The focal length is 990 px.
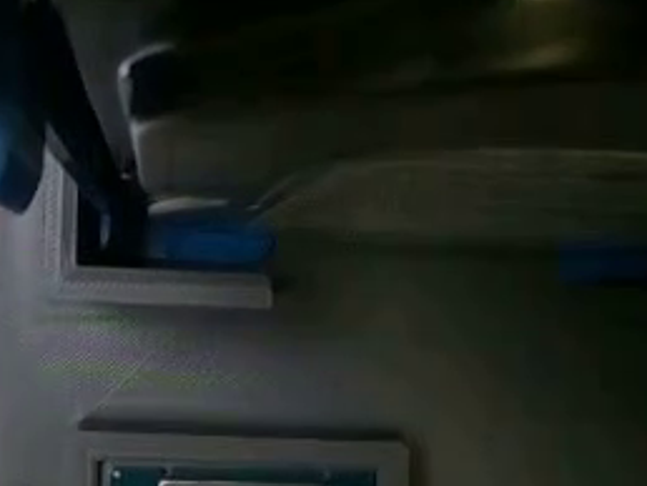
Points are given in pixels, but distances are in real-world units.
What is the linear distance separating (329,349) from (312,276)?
13 millimetres

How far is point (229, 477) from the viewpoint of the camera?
16.2 cm

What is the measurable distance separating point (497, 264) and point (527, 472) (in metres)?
0.037

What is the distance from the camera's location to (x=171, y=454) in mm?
160

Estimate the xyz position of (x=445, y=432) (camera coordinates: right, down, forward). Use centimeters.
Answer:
(2.1, 3.3, 17.8)

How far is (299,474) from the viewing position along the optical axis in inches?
6.44

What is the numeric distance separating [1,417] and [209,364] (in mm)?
38

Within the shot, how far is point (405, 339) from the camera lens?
17.7cm

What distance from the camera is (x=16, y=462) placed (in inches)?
6.48

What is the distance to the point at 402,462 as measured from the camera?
0.167 meters

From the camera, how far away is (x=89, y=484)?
15.7cm

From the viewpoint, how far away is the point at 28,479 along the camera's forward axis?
0.164m

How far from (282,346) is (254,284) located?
0.124 feet

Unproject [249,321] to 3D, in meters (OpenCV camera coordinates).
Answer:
(-0.013, 0.014, 0.172)

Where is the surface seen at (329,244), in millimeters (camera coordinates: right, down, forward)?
(1, 0, 175)

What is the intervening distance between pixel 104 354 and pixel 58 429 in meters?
0.015

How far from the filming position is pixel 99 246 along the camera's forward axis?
5.51 inches
